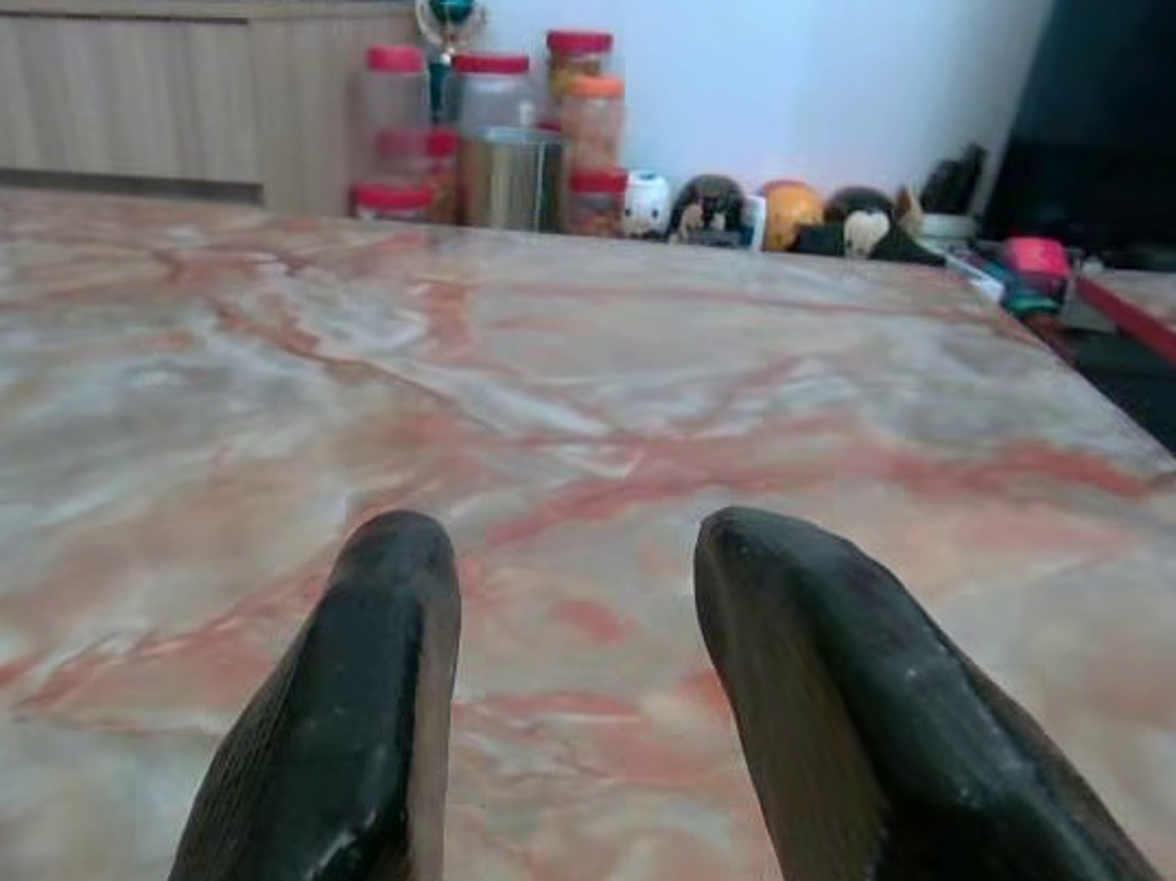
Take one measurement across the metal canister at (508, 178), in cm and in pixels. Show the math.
Real span ≈ 12.8 cm
Edge pixels: (463, 176), (563, 182)
Span in the image = √((563 − 463)² + (182 − 176)²) = 100 px
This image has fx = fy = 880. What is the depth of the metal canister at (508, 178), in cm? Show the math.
Depth = focal length × real span ÷ span in the image = 880 × 12.8 ÷ 100 = 112.6 cm
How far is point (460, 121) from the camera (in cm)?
126.5
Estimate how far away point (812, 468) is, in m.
0.39
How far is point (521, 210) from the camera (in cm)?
111.0
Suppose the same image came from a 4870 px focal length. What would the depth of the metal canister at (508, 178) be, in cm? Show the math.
Depth = focal length × real span ÷ span in the image = 4870 × 12.8 ÷ 100 = 623.4 cm
